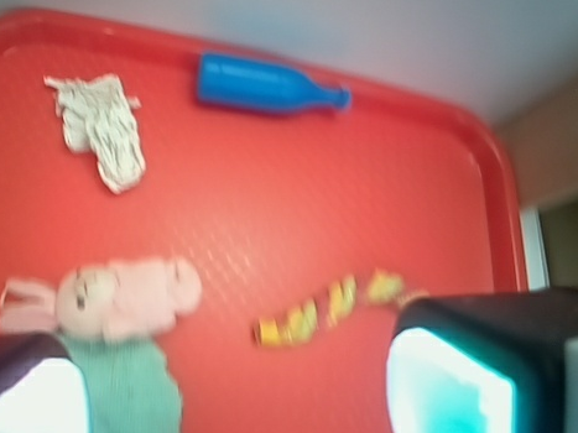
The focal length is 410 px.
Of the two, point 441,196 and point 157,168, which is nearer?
point 157,168

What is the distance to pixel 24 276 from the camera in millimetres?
212

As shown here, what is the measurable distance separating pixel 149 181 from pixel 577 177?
292mm

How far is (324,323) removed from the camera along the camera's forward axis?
0.254 meters

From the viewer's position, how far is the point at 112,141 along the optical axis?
0.731 feet

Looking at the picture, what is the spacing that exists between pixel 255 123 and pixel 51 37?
15.1 cm

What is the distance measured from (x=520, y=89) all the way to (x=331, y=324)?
0.759 feet

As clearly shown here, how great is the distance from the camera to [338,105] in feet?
0.954

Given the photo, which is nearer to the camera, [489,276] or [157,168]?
[157,168]

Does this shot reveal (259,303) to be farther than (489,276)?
No

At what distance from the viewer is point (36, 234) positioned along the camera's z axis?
0.719ft

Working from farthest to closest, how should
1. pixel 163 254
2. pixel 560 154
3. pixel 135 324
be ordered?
pixel 560 154 → pixel 163 254 → pixel 135 324

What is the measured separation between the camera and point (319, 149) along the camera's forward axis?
11.52 inches

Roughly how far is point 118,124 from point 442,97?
247 millimetres

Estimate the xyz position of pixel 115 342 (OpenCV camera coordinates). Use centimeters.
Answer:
(-9.2, 6.8, 21.2)

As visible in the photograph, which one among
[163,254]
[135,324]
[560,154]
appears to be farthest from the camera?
[560,154]

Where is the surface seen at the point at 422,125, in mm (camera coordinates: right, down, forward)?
(106, -71, 328)

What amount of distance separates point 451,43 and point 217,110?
0.167m

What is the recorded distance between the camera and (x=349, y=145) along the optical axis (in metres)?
0.301

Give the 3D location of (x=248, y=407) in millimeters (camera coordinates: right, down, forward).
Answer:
(-23, 109, 234)

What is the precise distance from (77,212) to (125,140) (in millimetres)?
52

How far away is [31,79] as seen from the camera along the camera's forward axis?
0.791 ft

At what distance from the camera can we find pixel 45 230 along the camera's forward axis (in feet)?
0.726
